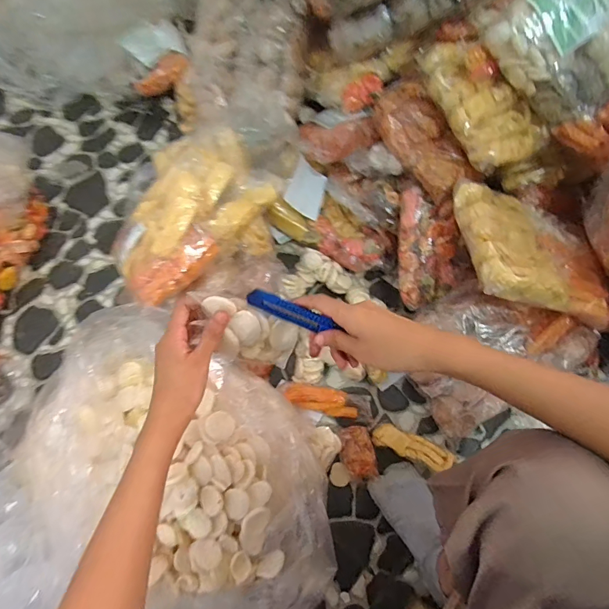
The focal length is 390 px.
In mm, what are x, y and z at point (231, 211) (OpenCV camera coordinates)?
(-114, -144, 608)

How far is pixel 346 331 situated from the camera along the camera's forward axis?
0.347 metres

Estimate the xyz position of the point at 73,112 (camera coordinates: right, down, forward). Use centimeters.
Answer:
(-52.9, -44.0, 89.3)

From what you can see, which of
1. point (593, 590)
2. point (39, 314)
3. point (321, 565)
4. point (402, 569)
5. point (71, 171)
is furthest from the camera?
point (71, 171)

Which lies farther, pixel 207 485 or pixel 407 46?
pixel 407 46

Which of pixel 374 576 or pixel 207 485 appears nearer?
pixel 207 485

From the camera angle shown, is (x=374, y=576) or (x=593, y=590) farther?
(x=374, y=576)

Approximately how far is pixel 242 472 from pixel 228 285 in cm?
29.0

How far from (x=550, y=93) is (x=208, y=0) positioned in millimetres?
566

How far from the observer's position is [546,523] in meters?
0.258

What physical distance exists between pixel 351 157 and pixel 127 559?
63.1cm

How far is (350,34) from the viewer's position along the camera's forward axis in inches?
24.16

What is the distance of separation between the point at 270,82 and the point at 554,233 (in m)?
0.508

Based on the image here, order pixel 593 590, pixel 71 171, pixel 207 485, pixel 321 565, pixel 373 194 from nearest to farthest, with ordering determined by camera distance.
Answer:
pixel 593 590, pixel 321 565, pixel 207 485, pixel 373 194, pixel 71 171

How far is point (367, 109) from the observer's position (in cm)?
65.2

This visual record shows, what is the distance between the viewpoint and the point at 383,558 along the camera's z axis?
1.907 ft

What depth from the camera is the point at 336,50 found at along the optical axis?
64.2 cm

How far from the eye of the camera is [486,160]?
54.9 centimetres

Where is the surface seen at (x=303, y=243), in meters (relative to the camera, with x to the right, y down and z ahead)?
(-0.003, -0.118, 0.751)

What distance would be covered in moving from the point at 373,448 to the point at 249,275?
0.347m

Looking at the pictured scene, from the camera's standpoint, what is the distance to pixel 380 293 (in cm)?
76.5

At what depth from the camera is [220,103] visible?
67.1 cm

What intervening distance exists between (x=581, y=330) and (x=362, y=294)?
33.5 cm
